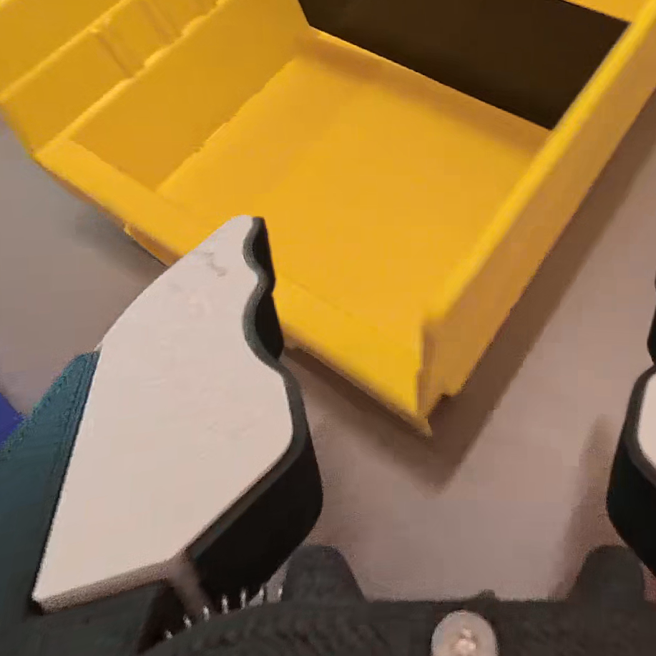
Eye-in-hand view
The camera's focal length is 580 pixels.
Of the black divider at (448,6) and the yellow bin at (551,177), the one in front from the camera's view is the yellow bin.
Measured in 3D, the distance from the black divider at (448,6) to the yellow bin at (551,177) is 12.6 cm.
As far as I can tell, point (322,639) is 5.6 cm from the camera.
Comparing point (481,338) and point (395,229), the more distant object is point (395,229).
From where the picture was taken, point (425,269) is about 24.6 cm away.
The Euclidean distance from point (204,279) to point (425,269) measures 15.3 cm.
